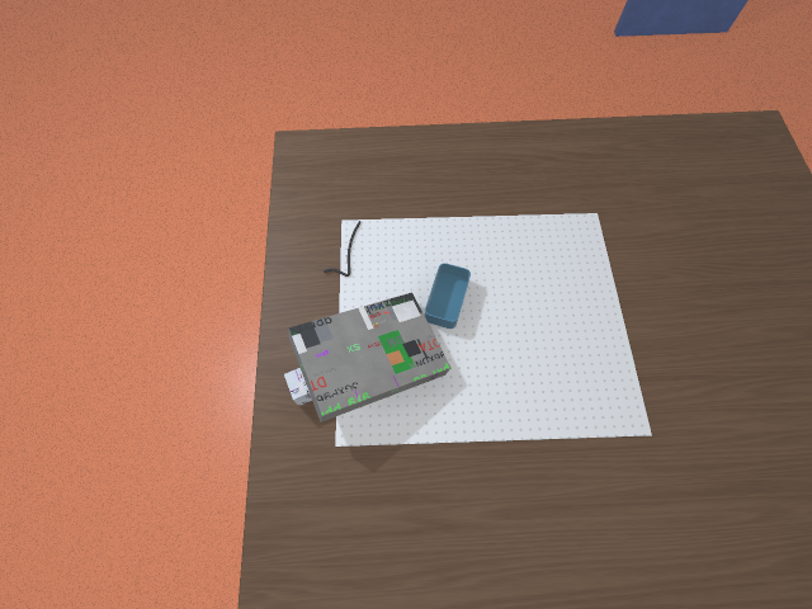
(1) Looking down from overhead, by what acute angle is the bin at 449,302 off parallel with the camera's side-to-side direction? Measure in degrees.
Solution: 73°
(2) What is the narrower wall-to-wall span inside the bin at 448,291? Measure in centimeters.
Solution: 5.3 cm
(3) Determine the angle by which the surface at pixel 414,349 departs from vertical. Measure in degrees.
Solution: 76°
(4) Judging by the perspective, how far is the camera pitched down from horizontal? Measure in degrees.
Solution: 65°
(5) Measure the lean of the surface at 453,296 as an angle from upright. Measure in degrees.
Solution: 90°
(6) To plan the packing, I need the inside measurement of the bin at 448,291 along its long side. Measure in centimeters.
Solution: 9.9 cm
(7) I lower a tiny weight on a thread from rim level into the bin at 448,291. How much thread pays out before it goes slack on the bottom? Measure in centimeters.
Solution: 3.1 cm
